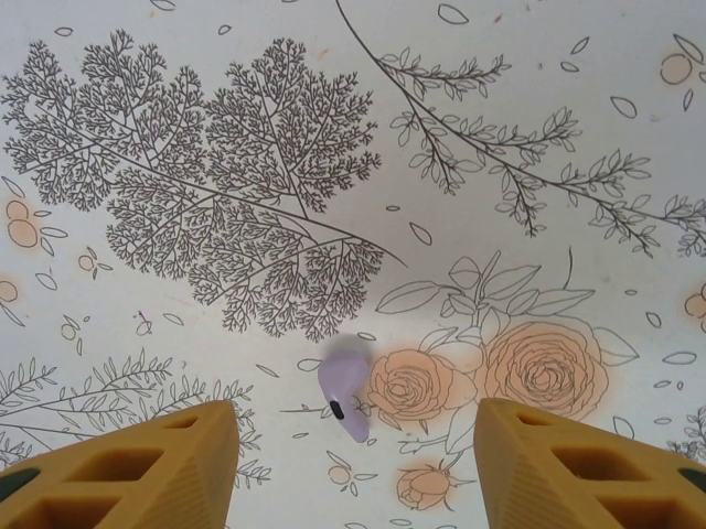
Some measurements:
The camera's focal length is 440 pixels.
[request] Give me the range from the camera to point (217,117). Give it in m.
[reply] About 0.13 meters.
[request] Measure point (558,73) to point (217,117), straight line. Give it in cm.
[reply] Around 10 centimeters.
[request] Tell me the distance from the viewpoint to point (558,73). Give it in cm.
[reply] It's about 11 centimeters away.
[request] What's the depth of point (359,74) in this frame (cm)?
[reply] Approximately 12 centimeters.
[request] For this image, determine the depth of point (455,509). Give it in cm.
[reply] 15 centimeters, roughly.
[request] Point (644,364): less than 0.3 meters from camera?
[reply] Yes.
